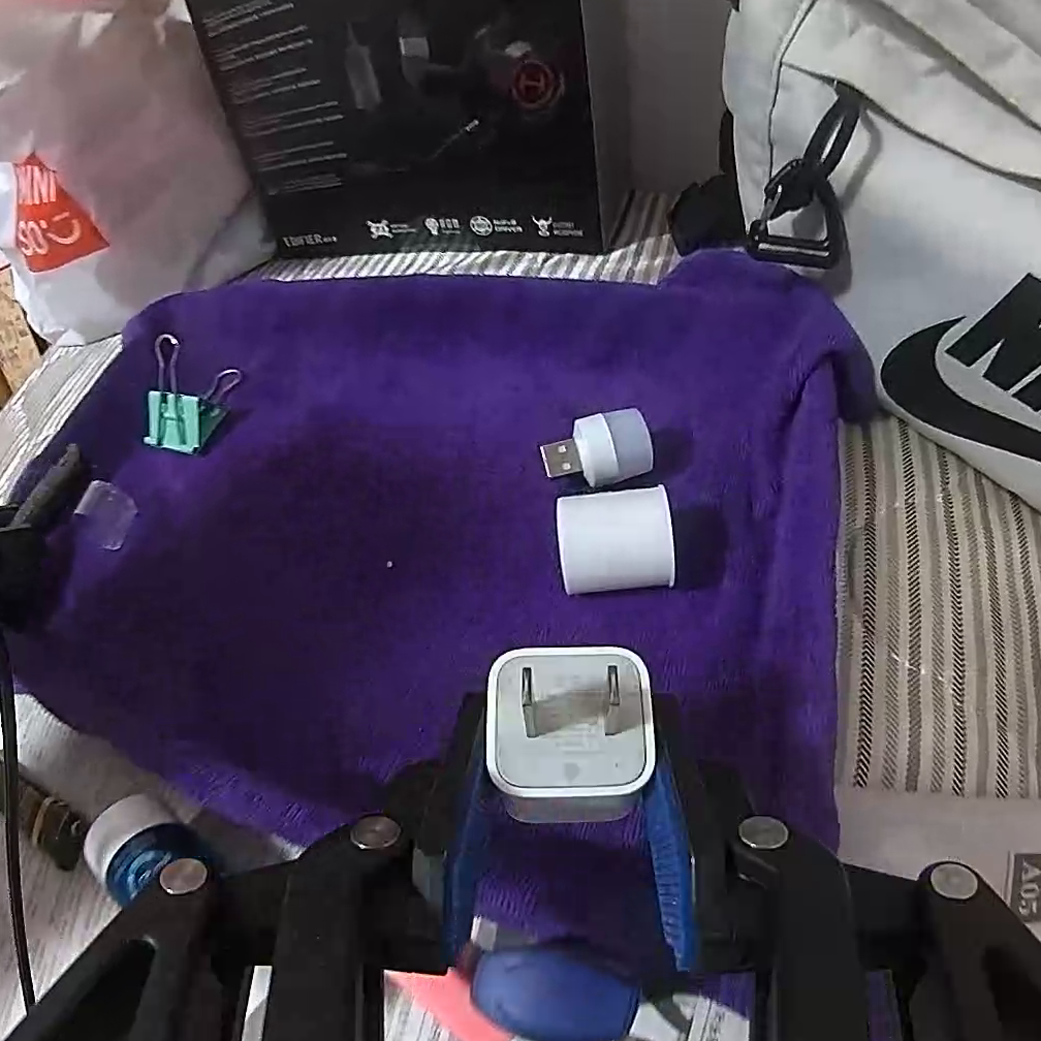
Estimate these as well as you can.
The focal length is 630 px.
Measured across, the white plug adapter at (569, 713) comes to 2.7 centimeters.
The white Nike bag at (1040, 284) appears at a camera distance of 13.3 centimeters.
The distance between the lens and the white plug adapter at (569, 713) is 10.1 centimeters.
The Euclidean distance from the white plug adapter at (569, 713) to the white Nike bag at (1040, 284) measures 17.3 centimeters.
